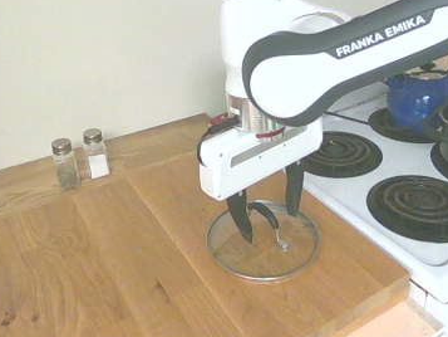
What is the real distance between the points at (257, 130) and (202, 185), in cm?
10.1
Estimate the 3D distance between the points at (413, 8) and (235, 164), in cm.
30.6
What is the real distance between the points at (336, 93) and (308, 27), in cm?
8.9
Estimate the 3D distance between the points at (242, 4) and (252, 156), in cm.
19.9
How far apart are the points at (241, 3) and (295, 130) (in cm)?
20.7
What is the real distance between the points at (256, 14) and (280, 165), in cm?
22.2
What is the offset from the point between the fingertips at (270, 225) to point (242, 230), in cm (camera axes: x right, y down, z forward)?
-4.1, -0.1, -3.4
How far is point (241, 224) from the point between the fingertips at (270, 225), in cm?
6.1
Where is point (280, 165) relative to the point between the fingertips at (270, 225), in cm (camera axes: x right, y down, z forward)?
1.1, -9.4, -4.5
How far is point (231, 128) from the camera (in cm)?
63.9
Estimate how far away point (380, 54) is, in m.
0.451
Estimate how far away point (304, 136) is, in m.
0.710
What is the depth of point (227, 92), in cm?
63.7
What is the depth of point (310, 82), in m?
0.479
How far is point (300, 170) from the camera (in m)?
0.734
